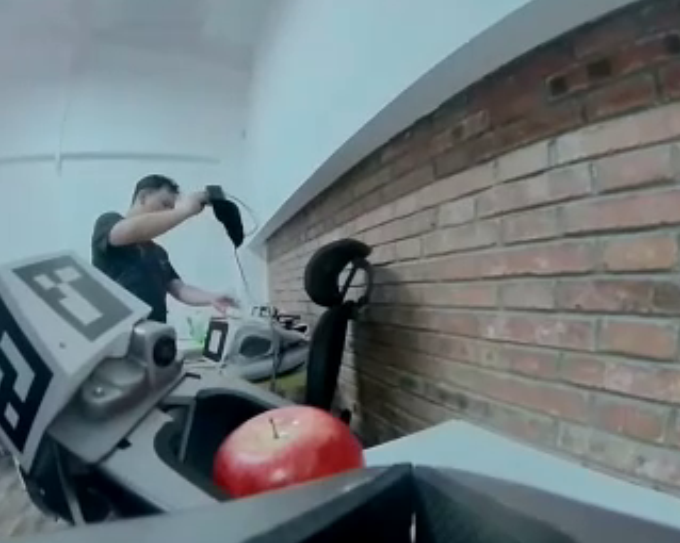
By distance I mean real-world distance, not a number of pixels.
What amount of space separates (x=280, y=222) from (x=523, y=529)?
184.7cm

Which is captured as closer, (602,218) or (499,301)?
(602,218)

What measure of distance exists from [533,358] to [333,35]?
3.581 ft

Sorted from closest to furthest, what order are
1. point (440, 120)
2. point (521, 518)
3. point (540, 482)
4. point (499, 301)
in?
point (521, 518) < point (540, 482) < point (499, 301) < point (440, 120)

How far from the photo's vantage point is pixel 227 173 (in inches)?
98.45

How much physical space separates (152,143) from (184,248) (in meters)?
0.815

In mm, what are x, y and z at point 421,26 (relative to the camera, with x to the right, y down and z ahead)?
(128, -477, 541)

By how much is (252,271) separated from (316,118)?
62.53 inches

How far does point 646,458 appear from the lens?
10.28 inches

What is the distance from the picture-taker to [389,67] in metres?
0.641

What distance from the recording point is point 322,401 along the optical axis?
676 mm

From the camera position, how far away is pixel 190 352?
1.797 m

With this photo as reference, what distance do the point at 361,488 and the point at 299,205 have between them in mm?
1468

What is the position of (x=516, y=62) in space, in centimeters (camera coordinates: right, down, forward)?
(30.2, -40.4, 49.4)

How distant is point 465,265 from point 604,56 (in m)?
0.450

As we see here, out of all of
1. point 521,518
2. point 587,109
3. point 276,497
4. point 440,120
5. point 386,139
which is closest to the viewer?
point 521,518

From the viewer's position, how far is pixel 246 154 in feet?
7.970

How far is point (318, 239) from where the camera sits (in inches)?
56.53

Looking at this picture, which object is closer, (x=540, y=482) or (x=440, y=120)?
(x=540, y=482)

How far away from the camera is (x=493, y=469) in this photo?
0.409 meters

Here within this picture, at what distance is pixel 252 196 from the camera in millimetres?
2100

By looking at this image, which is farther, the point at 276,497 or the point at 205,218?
the point at 205,218

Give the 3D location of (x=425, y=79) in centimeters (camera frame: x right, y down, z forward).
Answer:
(14.1, -36.1, 55.0)
